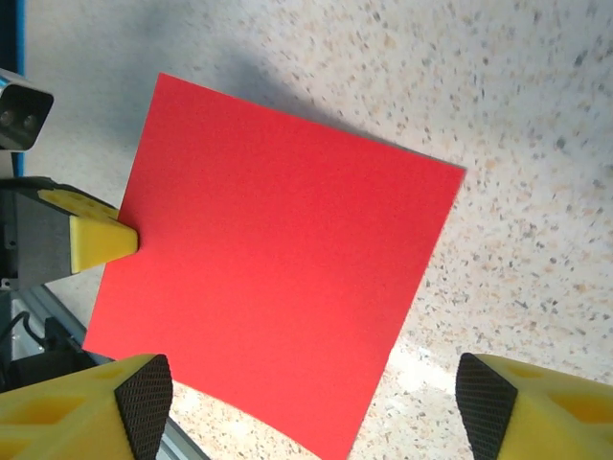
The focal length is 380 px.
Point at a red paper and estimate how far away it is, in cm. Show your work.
Position in the image: (288, 229)
Opposite edges: (220, 399), (312, 122)
Apparent span = sqrt((312 - 220)^2 + (399 - 122)^2) = 292 px
Actual span: about 18.1 cm
Distance = focal length * actual span / apparent span = 380 * 18.1 / 292 = 23.6 cm
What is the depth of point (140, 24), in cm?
34.7
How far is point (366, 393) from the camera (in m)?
0.213
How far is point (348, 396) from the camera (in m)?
0.217
